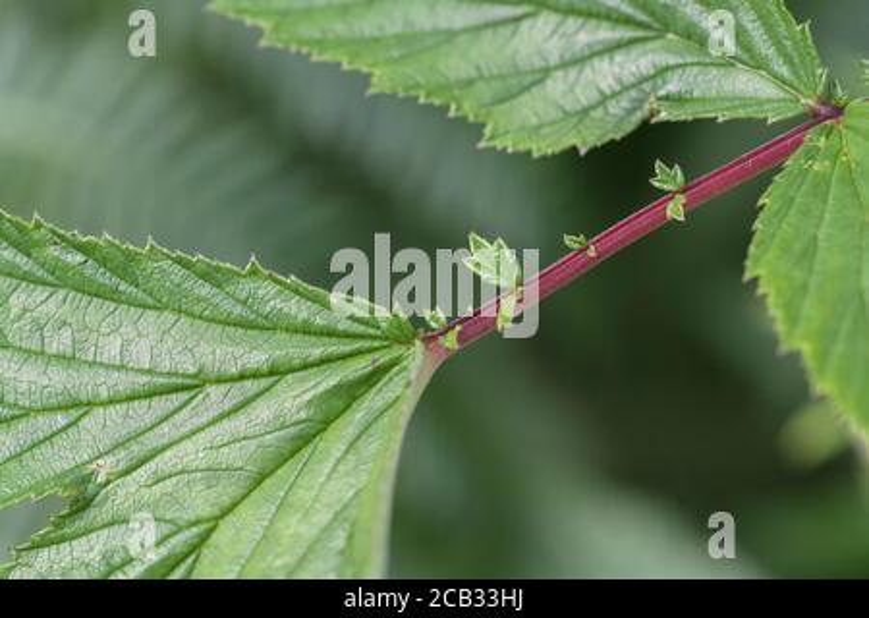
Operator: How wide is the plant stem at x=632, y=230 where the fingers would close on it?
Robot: To fit around the plant stem at x=632, y=230, the fingers should spread 0.2 cm.
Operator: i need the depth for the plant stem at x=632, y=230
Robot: From the viewpoint of this photo, the plant stem at x=632, y=230 is 13.5 cm away.
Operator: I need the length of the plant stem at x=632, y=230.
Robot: In the real world, the longest dimension of the plant stem at x=632, y=230 is about 3.7 cm.
